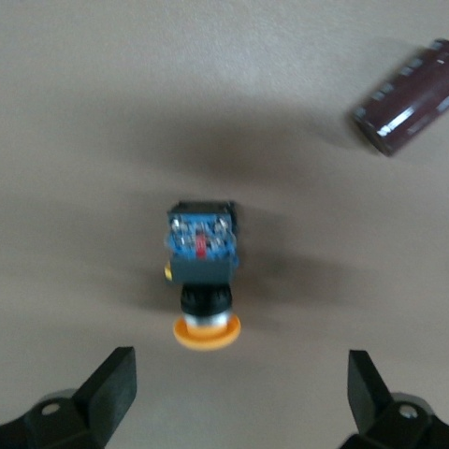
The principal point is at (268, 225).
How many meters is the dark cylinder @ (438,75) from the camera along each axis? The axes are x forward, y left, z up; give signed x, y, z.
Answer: [0.165, -0.078, 0.069]
